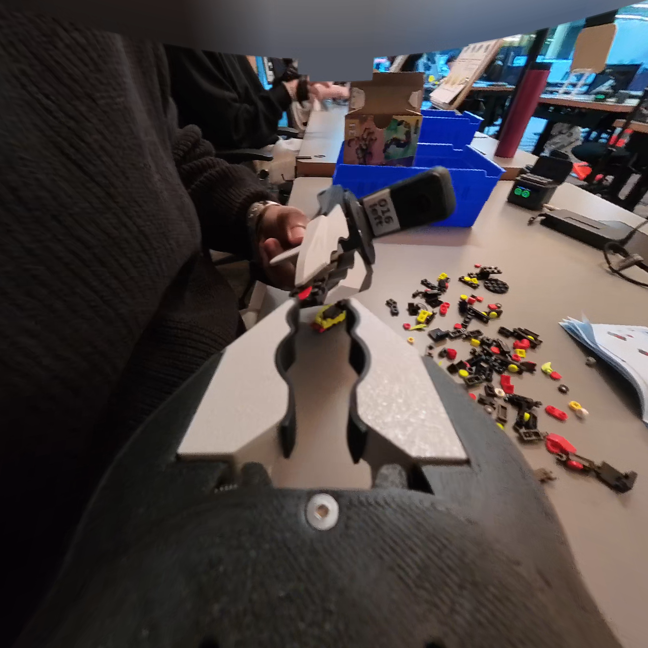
Camera distance of the grey table seen at [456, 252]? No need to be exact. -> 46 cm.
Camera distance of the blue bin seen at [466, 189]? No need to be exact. -> 48 cm.
Camera distance of the dark sweater seen at [105, 210]? No need to be exact. -> 13 cm.
Camera distance of the booklet seen at [617, 347]? No need to be exact. -> 28 cm.
Camera distance of pixel [277, 92]? No need to be exact. -> 106 cm.
Camera distance of pixel [412, 195]? No need to be exact. -> 25 cm.
distance from camera to the cardboard box seen at [382, 136]? No need to be exact. -> 52 cm.
Identify the one closer to the camera: pixel [591, 33] or pixel [174, 462]. -> Pixel [174, 462].
